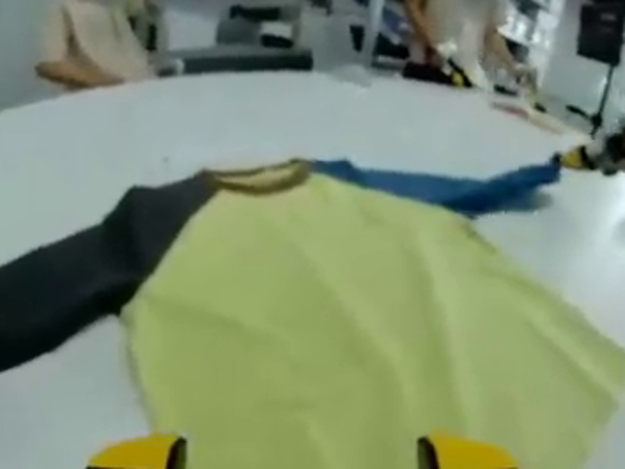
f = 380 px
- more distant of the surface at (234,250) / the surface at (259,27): The surface at (259,27)
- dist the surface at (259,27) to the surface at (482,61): 1.7 meters
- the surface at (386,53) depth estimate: 2.6 meters
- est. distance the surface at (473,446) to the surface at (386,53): 3.0 meters
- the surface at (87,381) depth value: 0.2 meters
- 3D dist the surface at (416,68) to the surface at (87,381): 1.7 meters
